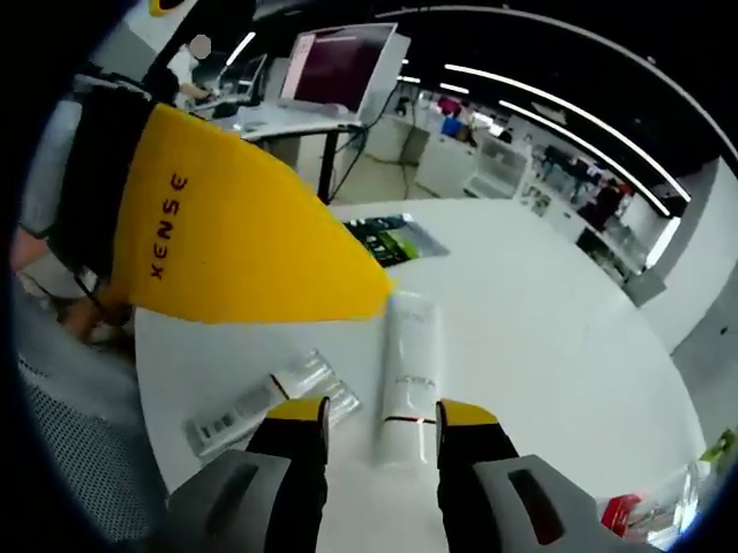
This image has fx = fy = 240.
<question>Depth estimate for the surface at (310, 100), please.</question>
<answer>44.0 cm.</answer>
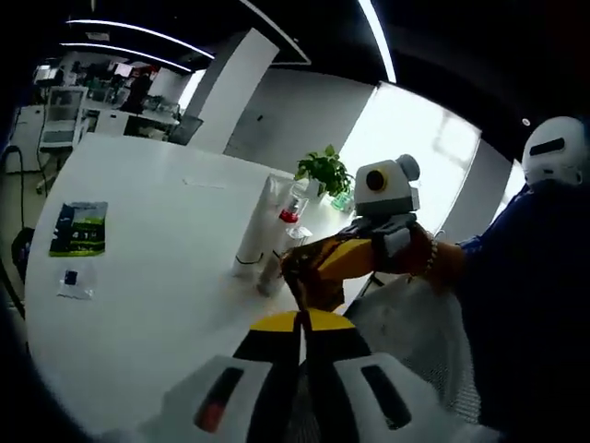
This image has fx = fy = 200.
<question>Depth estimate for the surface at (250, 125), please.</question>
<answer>350.2 cm.</answer>
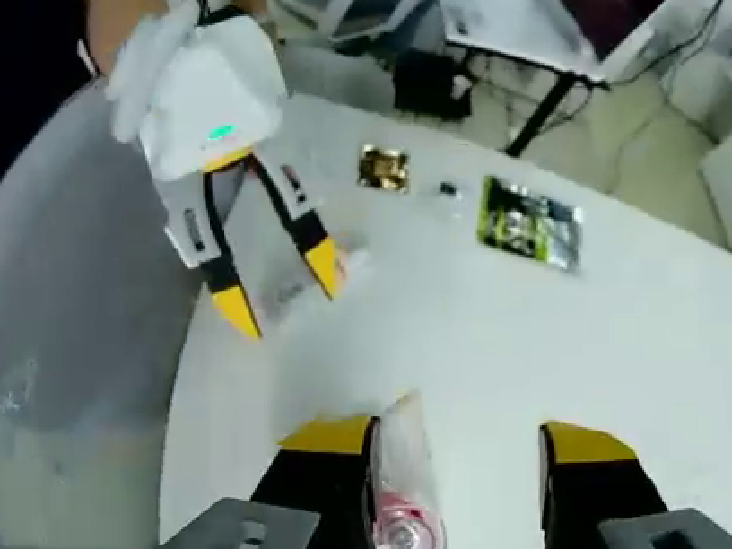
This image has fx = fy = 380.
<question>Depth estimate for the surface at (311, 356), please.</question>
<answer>34.7 cm.</answer>
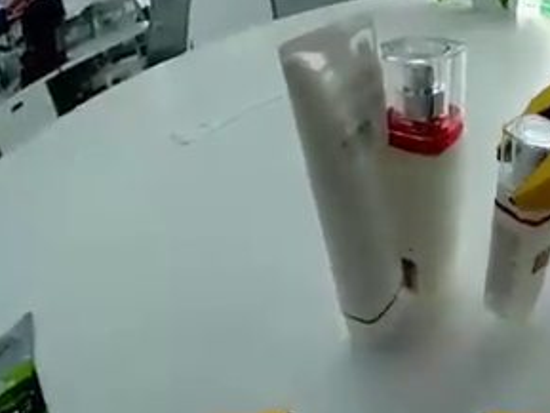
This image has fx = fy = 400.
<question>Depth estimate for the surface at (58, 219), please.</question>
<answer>48.8 cm.</answer>
